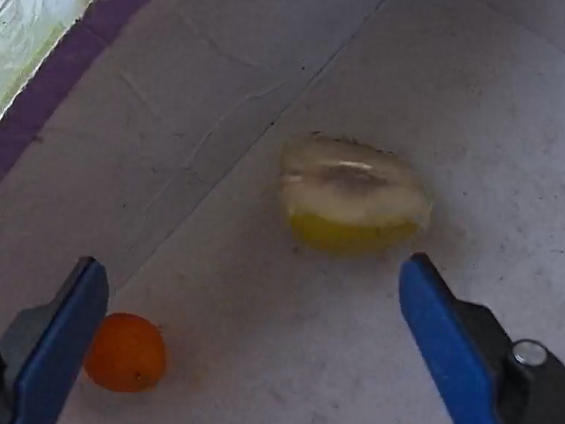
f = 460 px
Looking from the camera, should the label 'the plastic-wrapped yellow-orange fruit located at <349, 197> is on the right of the orange located at <127, 354>' be rejected? Format: JSON
=> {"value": "no"}
Approaching the plastic-wrapped yellow-orange fruit located at <349, 197> to sweep it apart from the orange located at <127, 354>: come at it from the left or right, in camera terms? Format: JSON
=> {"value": "left"}
